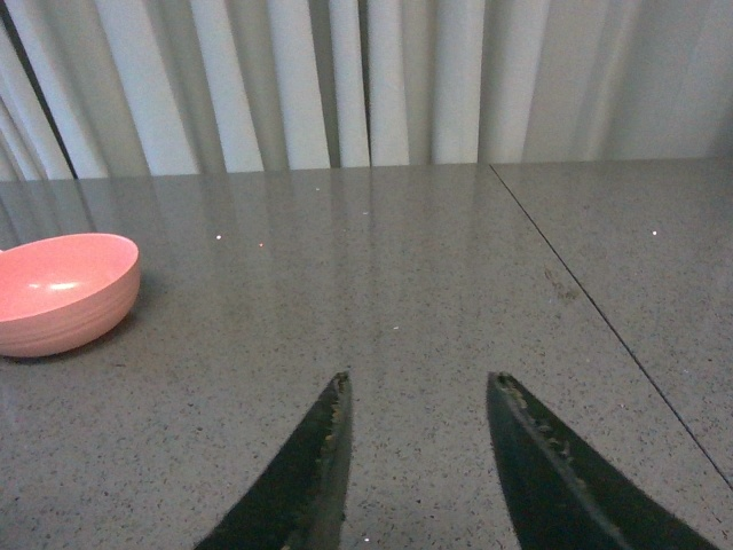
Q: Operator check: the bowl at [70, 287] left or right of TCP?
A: Left.
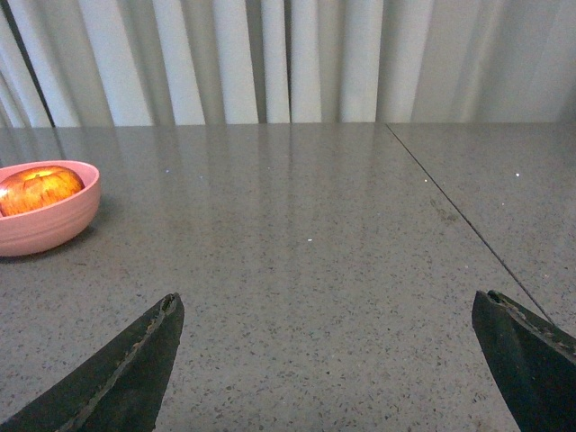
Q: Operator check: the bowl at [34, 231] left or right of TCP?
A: Left.
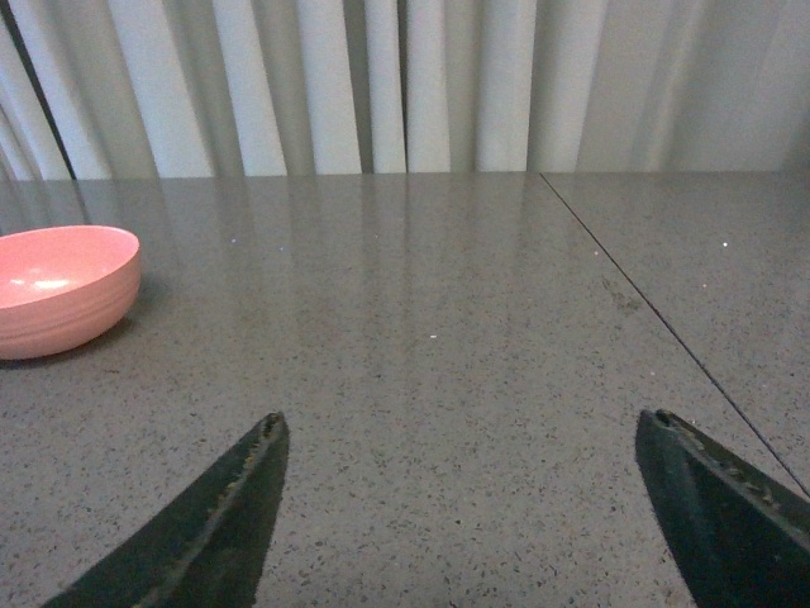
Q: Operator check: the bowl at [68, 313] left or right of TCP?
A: Left.
